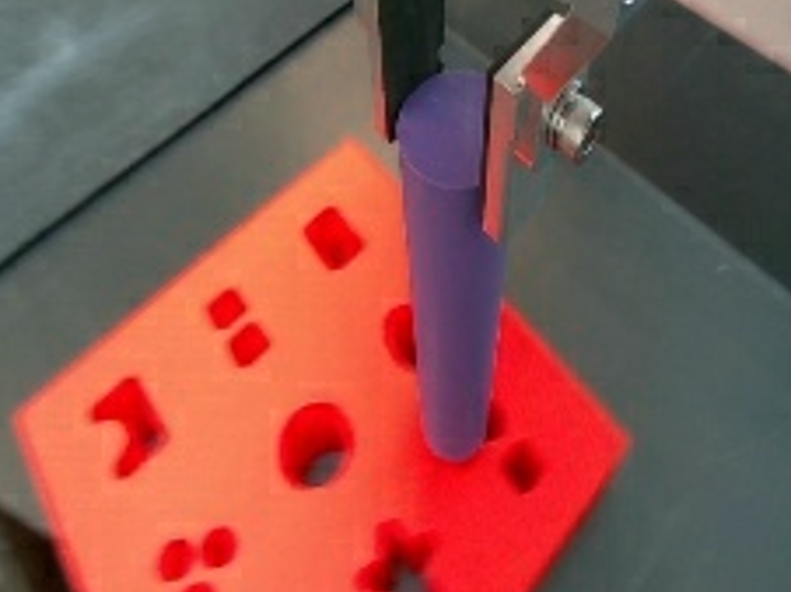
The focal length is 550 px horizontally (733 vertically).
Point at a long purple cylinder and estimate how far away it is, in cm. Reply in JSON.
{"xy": [456, 267], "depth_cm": 15.8}
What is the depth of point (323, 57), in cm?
49.0
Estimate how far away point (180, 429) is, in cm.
28.4
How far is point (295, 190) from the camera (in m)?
0.354
